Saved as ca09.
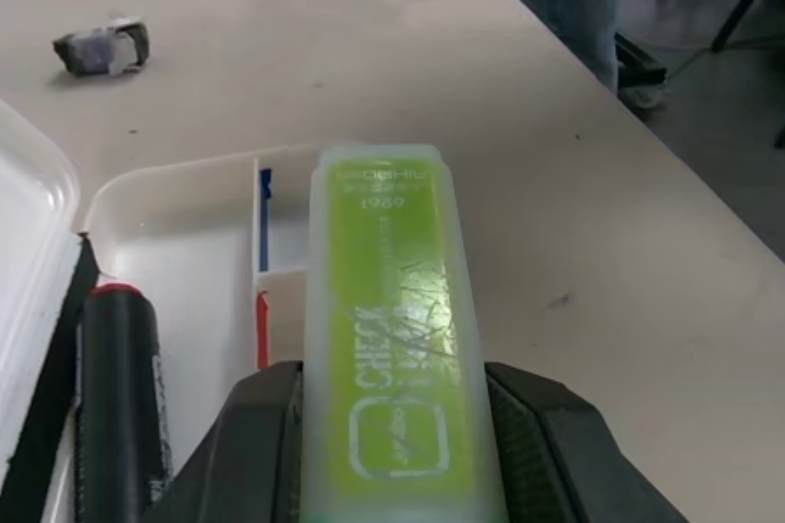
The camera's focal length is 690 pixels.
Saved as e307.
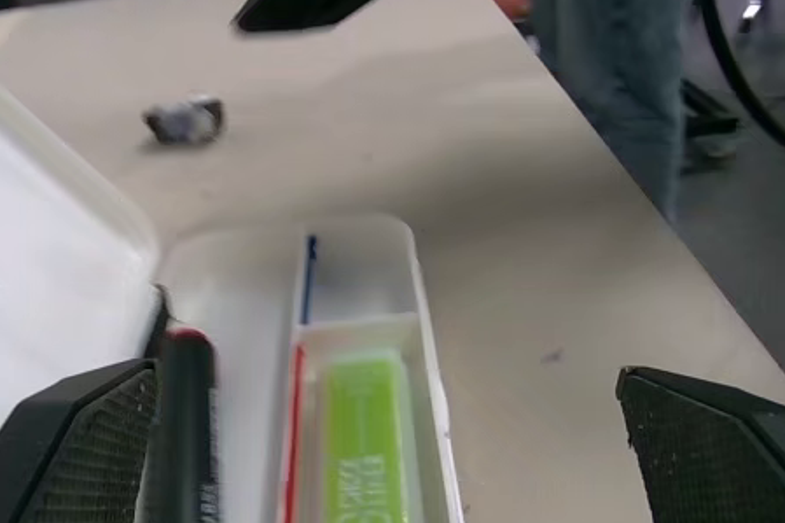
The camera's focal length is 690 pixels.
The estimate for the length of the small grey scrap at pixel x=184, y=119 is 4 cm.
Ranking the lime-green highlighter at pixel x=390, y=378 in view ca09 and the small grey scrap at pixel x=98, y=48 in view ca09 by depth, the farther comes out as the small grey scrap.
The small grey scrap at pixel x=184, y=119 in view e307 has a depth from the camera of 34 cm.
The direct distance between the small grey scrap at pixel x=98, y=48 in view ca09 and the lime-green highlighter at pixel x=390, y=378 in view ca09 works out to 26 cm.
